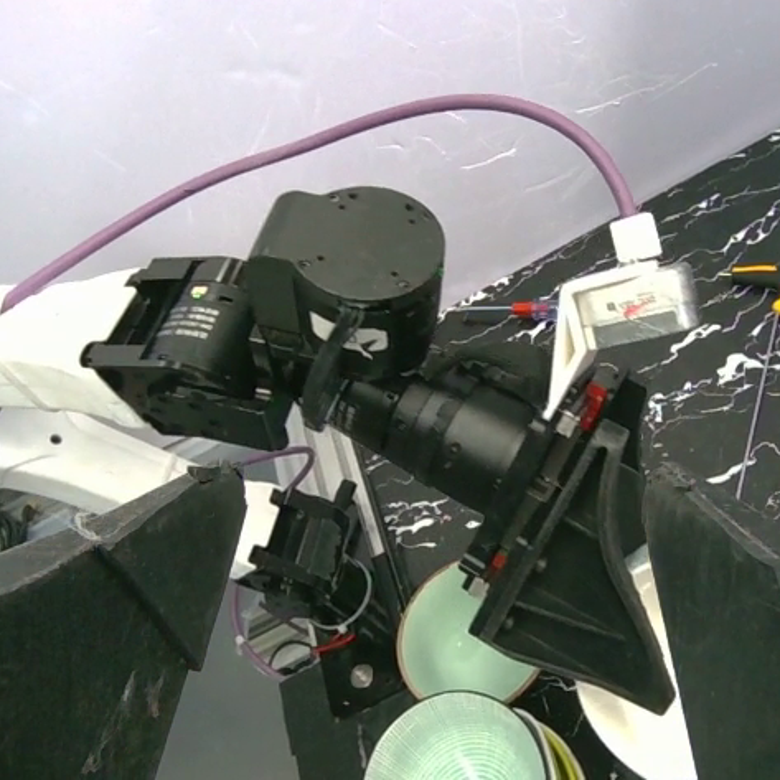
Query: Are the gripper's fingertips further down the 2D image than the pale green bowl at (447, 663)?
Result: no
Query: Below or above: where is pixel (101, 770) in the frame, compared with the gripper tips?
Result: below
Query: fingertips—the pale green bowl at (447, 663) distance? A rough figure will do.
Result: ~426 millimeters
